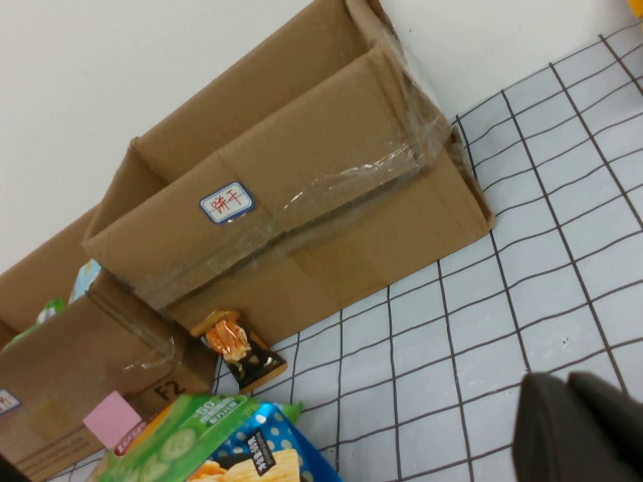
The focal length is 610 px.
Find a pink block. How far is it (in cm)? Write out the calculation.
Position in the image: (113, 419)
Endpoints: (97, 405), (126, 433)
Span in pixels = sqrt((126 - 97)^2 + (433 - 405)^2) = 40 px
Real span ≈ 3.6 cm
Depth = focal length * real span / span in pixels = 610 * 3.6 / 40 = 54.9 cm
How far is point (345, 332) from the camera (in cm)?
51.9
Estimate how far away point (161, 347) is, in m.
0.540
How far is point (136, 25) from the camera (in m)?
0.580
